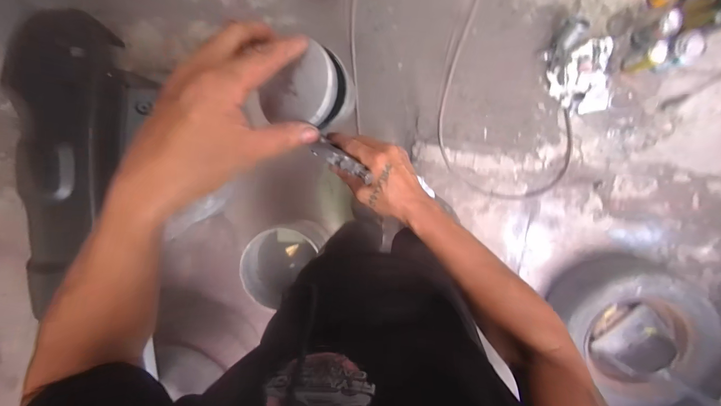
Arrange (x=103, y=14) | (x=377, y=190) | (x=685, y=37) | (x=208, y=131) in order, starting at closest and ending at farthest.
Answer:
(x=208, y=131) < (x=377, y=190) < (x=685, y=37) < (x=103, y=14)

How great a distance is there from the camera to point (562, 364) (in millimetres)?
314

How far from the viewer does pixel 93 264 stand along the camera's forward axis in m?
0.239

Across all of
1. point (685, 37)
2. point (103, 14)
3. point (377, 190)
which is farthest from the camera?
point (103, 14)

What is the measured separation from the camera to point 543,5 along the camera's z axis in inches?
48.52

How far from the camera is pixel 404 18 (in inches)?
49.85

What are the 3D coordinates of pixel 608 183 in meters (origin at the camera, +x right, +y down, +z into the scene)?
(1.007, -0.078, 1.256)

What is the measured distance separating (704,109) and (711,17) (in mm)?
330

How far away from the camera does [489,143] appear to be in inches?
50.54

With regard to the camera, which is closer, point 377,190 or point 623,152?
point 377,190

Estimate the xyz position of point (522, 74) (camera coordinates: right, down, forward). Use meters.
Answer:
(0.631, -0.500, 1.204)

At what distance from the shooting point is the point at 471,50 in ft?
4.108

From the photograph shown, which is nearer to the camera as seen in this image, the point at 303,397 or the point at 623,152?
the point at 303,397

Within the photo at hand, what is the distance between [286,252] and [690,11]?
171.4cm

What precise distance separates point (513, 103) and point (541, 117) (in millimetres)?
144

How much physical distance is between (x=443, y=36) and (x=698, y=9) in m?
0.867

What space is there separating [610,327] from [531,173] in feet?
2.260

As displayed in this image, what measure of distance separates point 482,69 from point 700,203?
1.008m

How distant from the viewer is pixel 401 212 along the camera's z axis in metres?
0.398

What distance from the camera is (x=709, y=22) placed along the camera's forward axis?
1.046 metres

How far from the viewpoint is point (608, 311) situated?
1216 millimetres

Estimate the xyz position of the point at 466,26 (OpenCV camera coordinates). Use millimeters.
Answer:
(427, -709, 1240)

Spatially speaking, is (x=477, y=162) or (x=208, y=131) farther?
(x=477, y=162)
